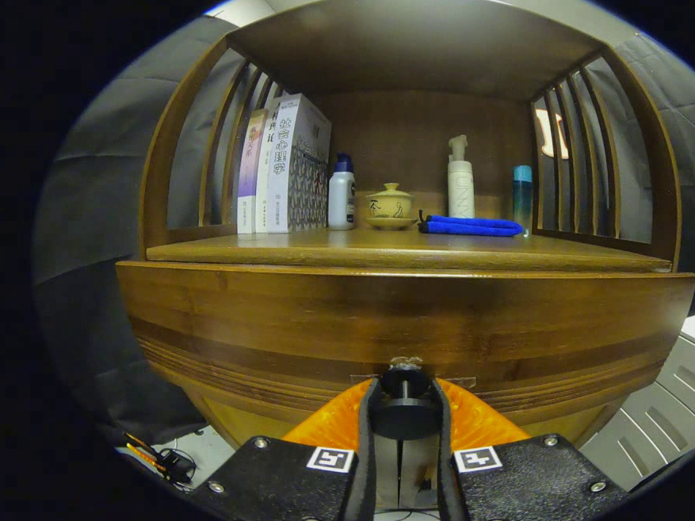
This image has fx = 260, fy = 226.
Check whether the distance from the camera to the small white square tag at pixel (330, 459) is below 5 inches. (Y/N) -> Y
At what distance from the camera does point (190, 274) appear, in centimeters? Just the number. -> 18.6
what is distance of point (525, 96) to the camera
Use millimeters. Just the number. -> 351
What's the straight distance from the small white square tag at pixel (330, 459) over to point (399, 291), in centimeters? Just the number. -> 11.1
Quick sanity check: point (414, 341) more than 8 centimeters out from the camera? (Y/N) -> Y
